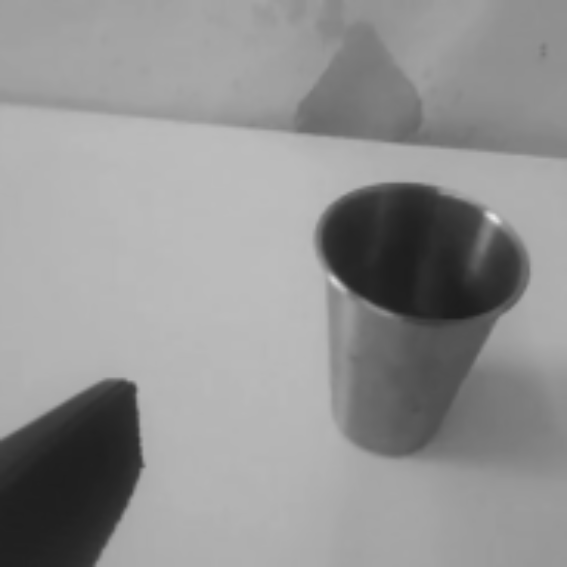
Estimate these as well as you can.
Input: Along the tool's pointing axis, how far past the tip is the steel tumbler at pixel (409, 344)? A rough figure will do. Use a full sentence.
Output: Moving straight along its axis, the tool tip reaches the level of the steel tumbler at pixel (409, 344) after 9 centimetres.
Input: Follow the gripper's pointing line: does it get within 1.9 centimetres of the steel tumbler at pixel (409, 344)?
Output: No
